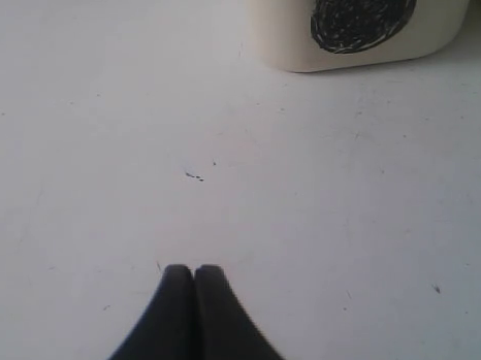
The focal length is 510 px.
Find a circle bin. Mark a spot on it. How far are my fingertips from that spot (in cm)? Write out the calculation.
Where the fingertips would meet: at (193, 302), depth ≈ 12.0 cm
Circle bin: at (270, 14), depth ≈ 34.4 cm
Forward = object depth - fingertip depth = 34.4 - 12.0 = 22.4 cm
Right of the fingertips ≈ 5.6 cm
Down from the fingertips ≈ -13.4 cm
Straight-line distance = sqrt(forward^2 + right^2 + down^2) = sqrt(22.4^2 + 5.6^2 + (-13.4)^2) = 26.7 cm
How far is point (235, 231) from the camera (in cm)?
28.3
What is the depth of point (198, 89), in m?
0.386
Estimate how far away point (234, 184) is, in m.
0.310
